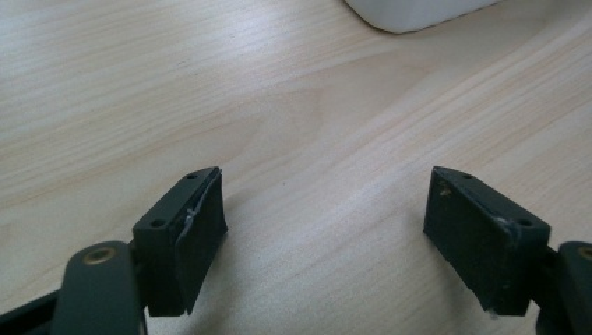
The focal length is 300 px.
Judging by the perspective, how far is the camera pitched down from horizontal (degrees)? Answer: 62
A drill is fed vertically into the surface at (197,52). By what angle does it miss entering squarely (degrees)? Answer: 0
